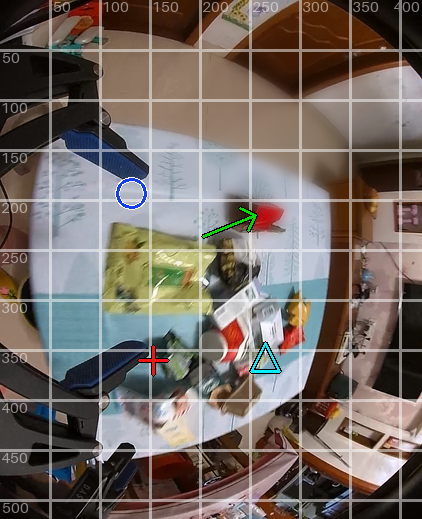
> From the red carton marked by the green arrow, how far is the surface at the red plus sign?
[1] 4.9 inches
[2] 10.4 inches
2
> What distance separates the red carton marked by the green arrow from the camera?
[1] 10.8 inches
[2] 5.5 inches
1
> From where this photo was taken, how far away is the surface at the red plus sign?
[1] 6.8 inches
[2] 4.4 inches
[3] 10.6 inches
3
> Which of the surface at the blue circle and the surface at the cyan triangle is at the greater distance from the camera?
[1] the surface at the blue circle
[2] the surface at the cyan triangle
2
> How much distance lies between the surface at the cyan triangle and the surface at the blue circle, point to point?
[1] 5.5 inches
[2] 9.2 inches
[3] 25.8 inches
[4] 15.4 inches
4
